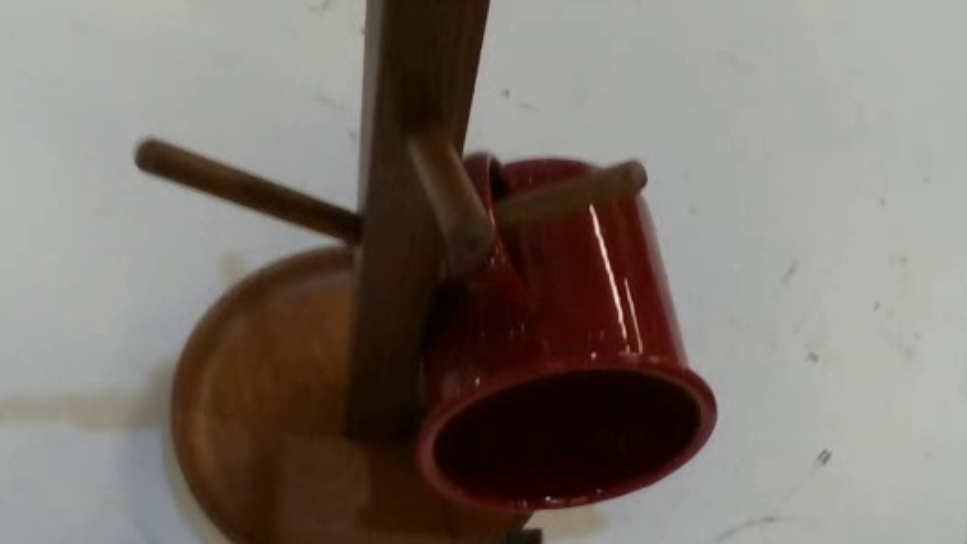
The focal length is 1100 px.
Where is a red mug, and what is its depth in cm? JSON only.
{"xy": [566, 398], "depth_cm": 42.0}
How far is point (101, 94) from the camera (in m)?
0.50
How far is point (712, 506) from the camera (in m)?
0.46
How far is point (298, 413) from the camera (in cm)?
42.8
